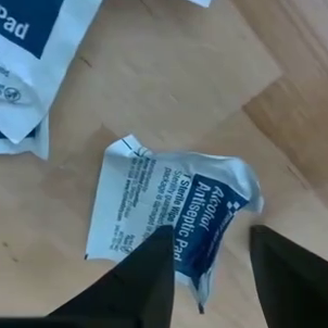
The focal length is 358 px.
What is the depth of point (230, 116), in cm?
9.1
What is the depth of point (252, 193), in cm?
10.0
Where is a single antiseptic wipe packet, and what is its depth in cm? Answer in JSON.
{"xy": [167, 202], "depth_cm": 10.4}
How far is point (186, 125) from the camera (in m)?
0.09
